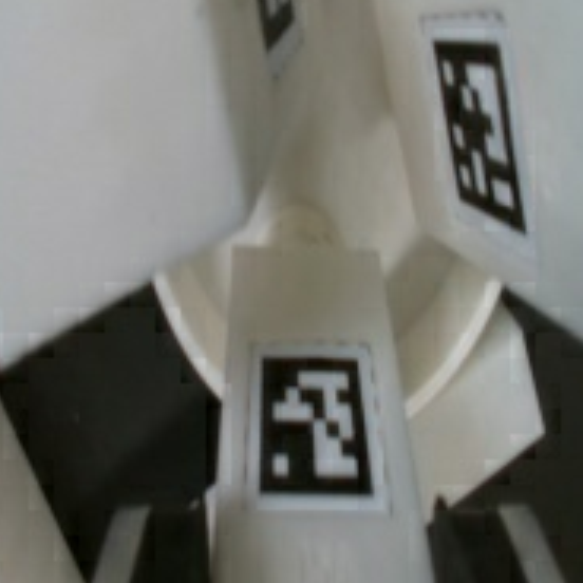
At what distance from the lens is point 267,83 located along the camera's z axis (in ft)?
0.248

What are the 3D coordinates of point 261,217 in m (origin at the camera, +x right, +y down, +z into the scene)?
(-0.009, -0.012, 0.147)

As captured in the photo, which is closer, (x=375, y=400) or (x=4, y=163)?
(x=4, y=163)

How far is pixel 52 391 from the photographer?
0.165 meters

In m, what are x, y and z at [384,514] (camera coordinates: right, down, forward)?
(0.014, 0.019, 0.077)

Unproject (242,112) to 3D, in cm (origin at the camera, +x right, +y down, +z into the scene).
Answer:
(-0.6, -1.3, 6.4)

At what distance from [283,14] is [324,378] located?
40 mm

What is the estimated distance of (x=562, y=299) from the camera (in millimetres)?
80

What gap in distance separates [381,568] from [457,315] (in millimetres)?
74

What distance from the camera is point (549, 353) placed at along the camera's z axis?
17.1 centimetres

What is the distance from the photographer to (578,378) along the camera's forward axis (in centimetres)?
17.3

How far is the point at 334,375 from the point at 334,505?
22mm

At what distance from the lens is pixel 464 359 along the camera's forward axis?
140 millimetres

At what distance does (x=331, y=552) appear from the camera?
0.074 meters

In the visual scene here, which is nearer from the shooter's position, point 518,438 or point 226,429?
point 226,429

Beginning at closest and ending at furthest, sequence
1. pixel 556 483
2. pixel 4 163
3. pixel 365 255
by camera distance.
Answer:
pixel 4 163
pixel 365 255
pixel 556 483

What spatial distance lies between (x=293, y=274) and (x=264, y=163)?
0.034m

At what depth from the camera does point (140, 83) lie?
0.192 ft

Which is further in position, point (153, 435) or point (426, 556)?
point (153, 435)

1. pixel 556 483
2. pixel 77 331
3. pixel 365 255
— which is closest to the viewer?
pixel 365 255

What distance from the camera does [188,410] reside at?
169 millimetres

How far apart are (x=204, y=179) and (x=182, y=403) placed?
114mm

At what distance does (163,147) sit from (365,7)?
89 millimetres
